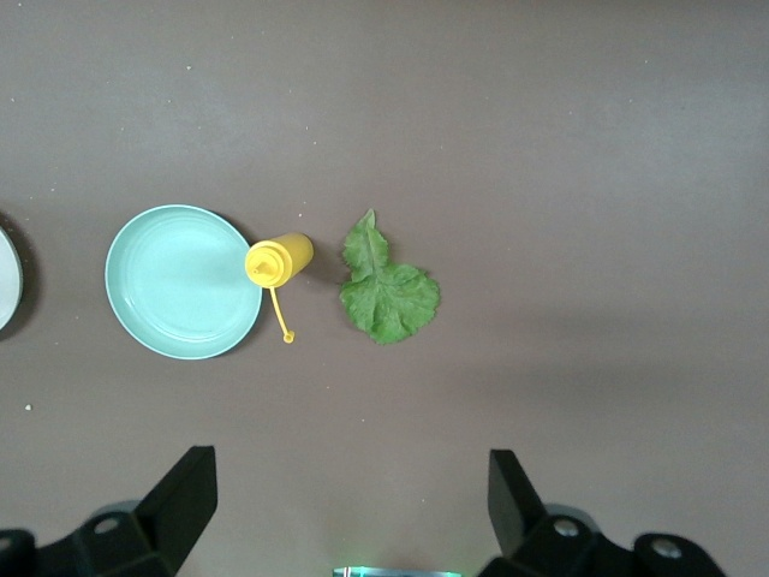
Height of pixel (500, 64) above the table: 0.0 cm
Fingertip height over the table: 44.6 cm
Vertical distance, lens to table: 59.4 cm
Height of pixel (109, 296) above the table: 2.9 cm
